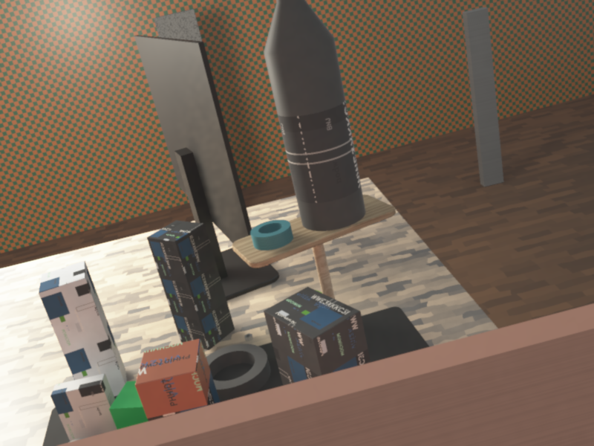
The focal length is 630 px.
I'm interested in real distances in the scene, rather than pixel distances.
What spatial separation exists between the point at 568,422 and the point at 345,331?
39.0cm

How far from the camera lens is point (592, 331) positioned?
31.4cm

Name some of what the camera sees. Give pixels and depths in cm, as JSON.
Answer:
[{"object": "monitor", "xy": [202, 152], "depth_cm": 112.7}, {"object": "box", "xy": [85, 406], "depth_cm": 90.1}]

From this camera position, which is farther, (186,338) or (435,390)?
(186,338)

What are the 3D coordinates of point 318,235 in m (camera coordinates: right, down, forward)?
(0.028, 0.016, 0.818)

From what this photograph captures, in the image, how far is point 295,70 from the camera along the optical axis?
0.746m

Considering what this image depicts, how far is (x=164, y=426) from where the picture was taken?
313 mm

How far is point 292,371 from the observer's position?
76.6 cm

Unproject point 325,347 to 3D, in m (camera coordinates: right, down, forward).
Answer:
(0.031, 0.137, 0.699)

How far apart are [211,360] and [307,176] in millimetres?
372

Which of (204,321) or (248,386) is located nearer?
(248,386)

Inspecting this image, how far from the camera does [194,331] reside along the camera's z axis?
107.8 cm

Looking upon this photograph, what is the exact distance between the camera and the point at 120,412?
877 mm

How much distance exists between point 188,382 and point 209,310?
381 millimetres

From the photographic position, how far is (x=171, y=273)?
1.044 meters

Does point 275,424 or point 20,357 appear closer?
point 275,424

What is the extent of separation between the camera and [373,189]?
5.322 feet

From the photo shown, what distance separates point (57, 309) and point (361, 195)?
47.9 centimetres
